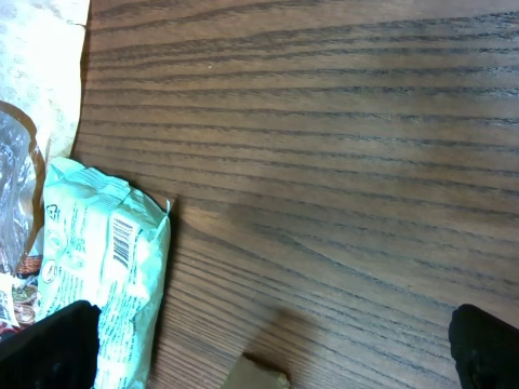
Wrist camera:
If the teal packet at x=107, y=232 slides right in the image, does the sideways gap between it and the brown paper snack pouch at x=11, y=39 get smaller? Return JSON.

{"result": "no"}

When handing tools across in bottom-to-top image order, which of the teal packet at x=107, y=232 or the brown paper snack pouch at x=11, y=39 passes over last? Return JSON.

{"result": "the brown paper snack pouch"}

Moving the teal packet at x=107, y=232 which way, right or left, would make it less off-centre in the picture? Return JSON.

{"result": "right"}

